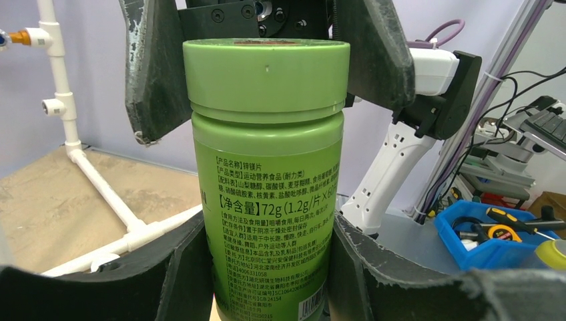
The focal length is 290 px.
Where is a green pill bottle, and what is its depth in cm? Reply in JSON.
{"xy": [265, 83], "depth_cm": 6.6}
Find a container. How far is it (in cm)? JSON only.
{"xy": [500, 253], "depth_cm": 62.7}
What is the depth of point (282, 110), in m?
0.069
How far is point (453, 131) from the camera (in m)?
0.427
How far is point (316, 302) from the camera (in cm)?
11.0
